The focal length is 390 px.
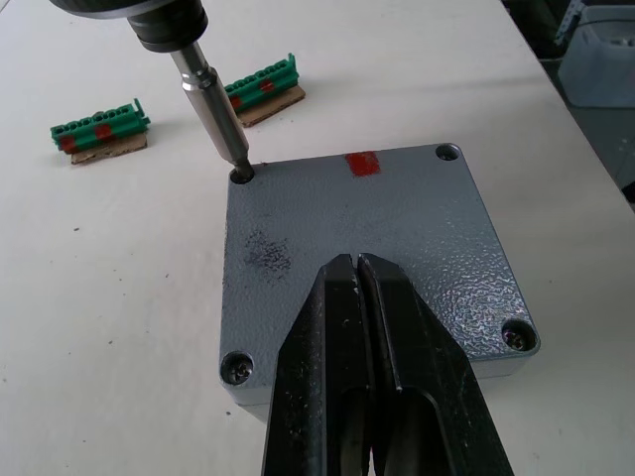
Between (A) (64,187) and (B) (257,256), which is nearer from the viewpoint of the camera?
(B) (257,256)

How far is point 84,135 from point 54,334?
4.23 inches

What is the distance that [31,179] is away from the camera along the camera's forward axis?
207 mm

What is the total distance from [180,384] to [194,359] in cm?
1.0

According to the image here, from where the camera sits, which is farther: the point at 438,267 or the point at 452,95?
the point at 452,95

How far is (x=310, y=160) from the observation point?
12.4 centimetres

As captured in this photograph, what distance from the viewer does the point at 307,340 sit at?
71 millimetres

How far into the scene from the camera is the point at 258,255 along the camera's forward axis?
0.107m

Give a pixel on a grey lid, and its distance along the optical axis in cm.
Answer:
(397, 239), 10.8 cm

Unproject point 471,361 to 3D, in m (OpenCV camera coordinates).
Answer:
(0.035, 0.029, 0.090)

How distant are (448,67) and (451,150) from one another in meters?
0.144

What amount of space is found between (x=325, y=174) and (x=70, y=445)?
0.128m

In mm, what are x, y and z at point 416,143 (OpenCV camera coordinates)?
(51, -50, 206)

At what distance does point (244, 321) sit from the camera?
0.097 m

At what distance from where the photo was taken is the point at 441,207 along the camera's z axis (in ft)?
0.371

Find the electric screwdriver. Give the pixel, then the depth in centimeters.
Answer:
(203, 85), 10.0 centimeters

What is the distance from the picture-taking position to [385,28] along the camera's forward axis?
0.267 metres

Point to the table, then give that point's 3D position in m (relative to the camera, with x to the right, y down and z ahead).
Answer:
[108,287], at (-0.092, 0.022, 0.168)

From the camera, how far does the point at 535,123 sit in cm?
21.1

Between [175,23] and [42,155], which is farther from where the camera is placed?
[42,155]
